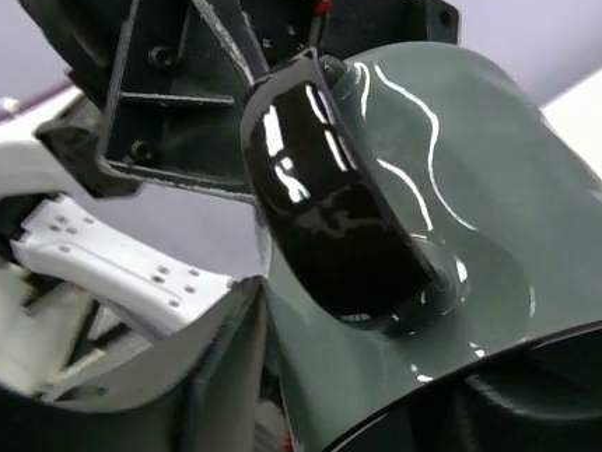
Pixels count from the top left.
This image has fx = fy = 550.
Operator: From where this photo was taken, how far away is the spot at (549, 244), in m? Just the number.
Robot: 0.093
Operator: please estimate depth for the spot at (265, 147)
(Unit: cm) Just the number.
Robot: 9.7
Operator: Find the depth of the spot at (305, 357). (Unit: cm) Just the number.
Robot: 11.1
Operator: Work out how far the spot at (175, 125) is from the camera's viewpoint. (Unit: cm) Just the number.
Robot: 16.5
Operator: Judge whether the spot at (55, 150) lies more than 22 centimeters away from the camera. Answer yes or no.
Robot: Yes
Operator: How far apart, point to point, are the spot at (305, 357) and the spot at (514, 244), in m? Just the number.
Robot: 0.046
